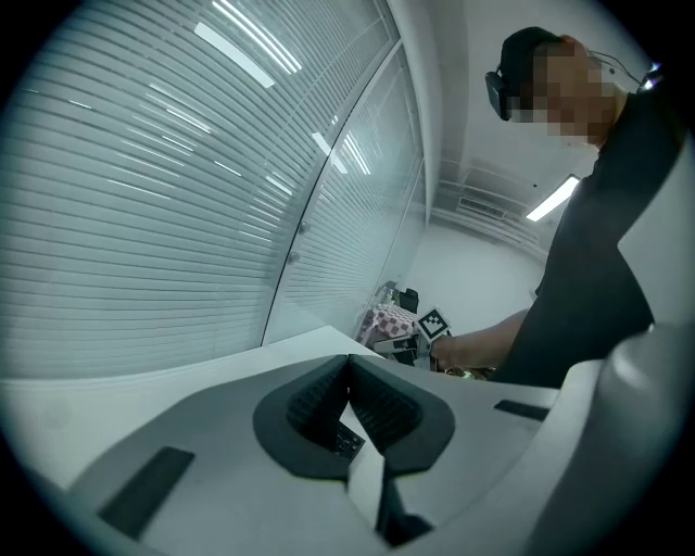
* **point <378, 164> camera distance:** 81.2 cm.
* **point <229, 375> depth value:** 33.6 cm.
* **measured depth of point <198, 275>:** 30.1 cm.
